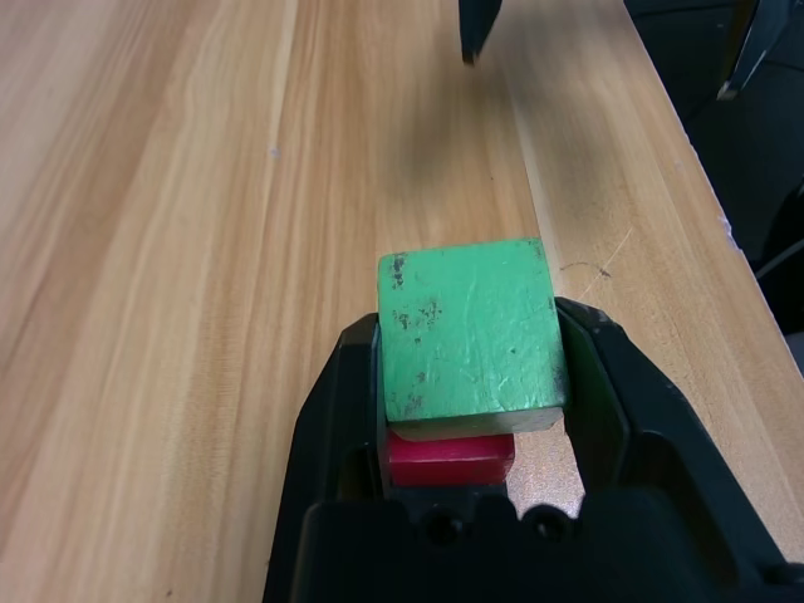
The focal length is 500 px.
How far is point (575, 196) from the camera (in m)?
0.25
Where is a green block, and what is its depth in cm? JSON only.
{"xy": [472, 352], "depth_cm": 11.1}
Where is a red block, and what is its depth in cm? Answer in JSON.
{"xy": [465, 461], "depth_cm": 12.9}
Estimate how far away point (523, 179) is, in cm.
26.1
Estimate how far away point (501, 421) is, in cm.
11.3
